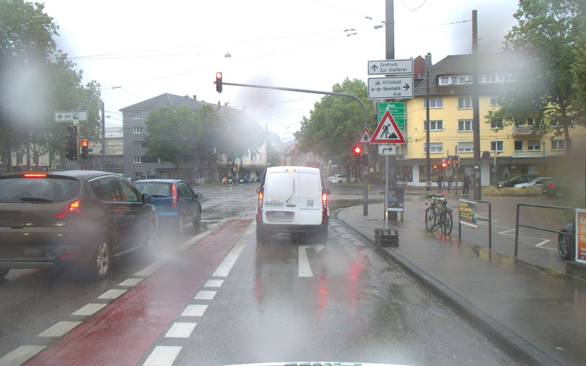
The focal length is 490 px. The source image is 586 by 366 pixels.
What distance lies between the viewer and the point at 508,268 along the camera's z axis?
8.15 m

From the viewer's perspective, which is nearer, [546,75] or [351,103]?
[351,103]

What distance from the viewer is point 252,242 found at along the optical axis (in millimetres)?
11354

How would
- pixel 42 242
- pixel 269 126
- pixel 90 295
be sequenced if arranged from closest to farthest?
pixel 42 242 → pixel 90 295 → pixel 269 126

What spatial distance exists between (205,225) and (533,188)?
35.3 meters

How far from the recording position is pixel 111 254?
298 inches

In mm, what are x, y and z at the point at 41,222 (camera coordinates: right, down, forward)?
(-3472, 543, 6677)

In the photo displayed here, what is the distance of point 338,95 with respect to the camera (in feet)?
63.2

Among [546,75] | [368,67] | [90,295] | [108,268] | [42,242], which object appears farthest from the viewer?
[546,75]

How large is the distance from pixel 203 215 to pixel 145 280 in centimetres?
859

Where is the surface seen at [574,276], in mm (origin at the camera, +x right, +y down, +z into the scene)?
(4180, 1388, 7434)

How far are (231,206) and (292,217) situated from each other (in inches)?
55.6

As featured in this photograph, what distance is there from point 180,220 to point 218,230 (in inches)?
40.6

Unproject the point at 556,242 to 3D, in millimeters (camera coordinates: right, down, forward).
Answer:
(4811, 1112, 9172)

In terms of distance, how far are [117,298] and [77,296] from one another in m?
0.66

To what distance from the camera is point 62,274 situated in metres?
6.74

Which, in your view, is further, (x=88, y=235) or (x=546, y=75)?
(x=546, y=75)

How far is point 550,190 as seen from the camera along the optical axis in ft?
121

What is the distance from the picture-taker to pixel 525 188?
134ft

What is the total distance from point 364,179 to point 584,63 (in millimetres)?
17365

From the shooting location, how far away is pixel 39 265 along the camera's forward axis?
21.7ft

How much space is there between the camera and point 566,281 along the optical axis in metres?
7.13
